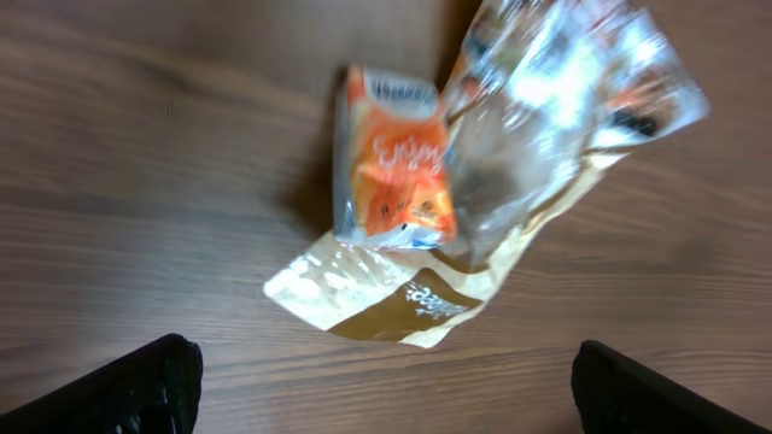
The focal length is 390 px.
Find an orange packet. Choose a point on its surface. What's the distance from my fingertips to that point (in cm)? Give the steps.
Where the fingertips would meet: pixel (384, 356), depth ≈ 9.5 cm
Orange packet: pixel (395, 169), depth ≈ 16.0 cm
Ahead = object depth - fingertip depth = 16.0 - 9.5 = 6.5 cm
Right of the fingertips ≈ 0.4 cm
Down from the fingertips ≈ -5.4 cm
Straight-line distance = √(ahead² + right² + down²) = √(6.5² + 0.4² + (-5.4)²) = 8.5 cm
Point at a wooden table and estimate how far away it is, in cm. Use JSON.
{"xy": [133, 169], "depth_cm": 18.3}
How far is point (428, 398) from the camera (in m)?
0.316
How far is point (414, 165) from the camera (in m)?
0.163
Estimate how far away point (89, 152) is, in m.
0.176
